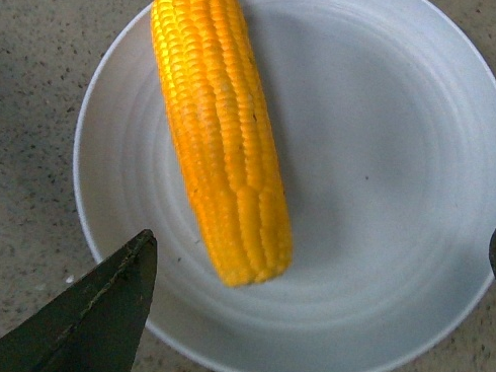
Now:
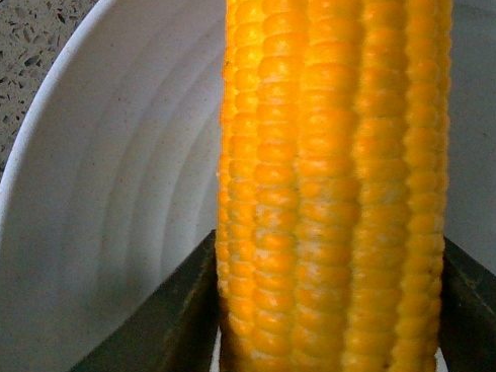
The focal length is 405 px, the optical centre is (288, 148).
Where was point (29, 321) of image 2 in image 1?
[98, 206]
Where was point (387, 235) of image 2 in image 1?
[229, 105]
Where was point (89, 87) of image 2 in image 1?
[103, 101]
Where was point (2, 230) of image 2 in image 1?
[78, 165]
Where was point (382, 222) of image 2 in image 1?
[226, 101]
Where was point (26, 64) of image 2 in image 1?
[68, 111]
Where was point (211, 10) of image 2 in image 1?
[150, 58]
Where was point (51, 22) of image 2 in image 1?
[75, 90]
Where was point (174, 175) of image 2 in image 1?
[151, 138]
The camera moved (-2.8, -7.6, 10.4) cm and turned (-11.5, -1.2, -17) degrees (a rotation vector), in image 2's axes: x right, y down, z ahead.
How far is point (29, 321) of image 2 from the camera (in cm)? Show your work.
Same point in image 1: (98, 206)
Lens distortion: small
Without the rotation = (98, 206) rotated by (11.5, 1.2, 17) degrees = (111, 69)
Disparity in y = 69 - 321 = -252 px
Pixels from centre = 69 - 148 = -79 px
Depth = (focal length * move down - pixels from centre * move ahead) / disparity = (405 * (-7.6) - (-79) * 10.4) / (-252) = (-3078 - (-821.6)) / (-252) = -2256.4 / (-252) = 9.0 cm
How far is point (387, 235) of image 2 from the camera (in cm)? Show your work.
Same point in image 1: (229, 105)
Lens distortion: small
Without the rotation = (229, 105) rotated by (11.5, 1.2, 17) degrees = (263, 6)
Disparity in y = 6 - 235 = -229 px
Pixels from centre = 6 - 148 = -142 px
Depth = (focal length * move down - pixels from centre * move ahead) / disparity = (405 * (-7.6) - (-142) * 10.4) / (-229) = (-3078 - (-1476.8)) / (-229) = -1601.2 / (-229) = 7.0 cm
